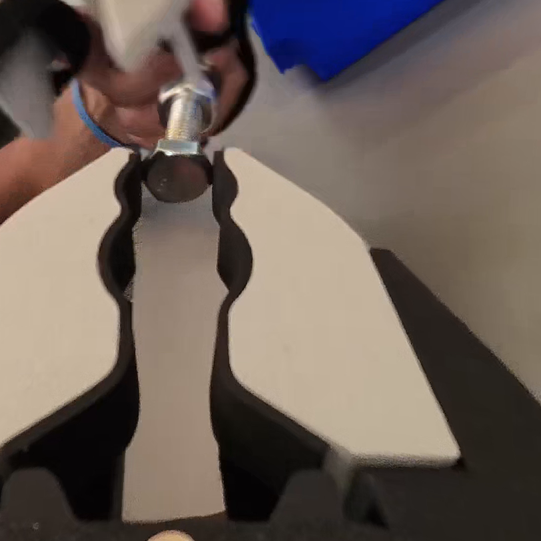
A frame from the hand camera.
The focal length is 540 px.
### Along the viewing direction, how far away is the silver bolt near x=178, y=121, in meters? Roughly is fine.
0.14m or so.

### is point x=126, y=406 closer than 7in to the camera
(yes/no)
Yes.

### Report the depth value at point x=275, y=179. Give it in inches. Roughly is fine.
4in or so.

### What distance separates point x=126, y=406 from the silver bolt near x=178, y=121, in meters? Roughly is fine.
It's about 0.09m.

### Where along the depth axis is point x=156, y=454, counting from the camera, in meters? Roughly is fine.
Around 0.26m.

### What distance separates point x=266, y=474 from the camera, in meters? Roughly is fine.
0.08m.

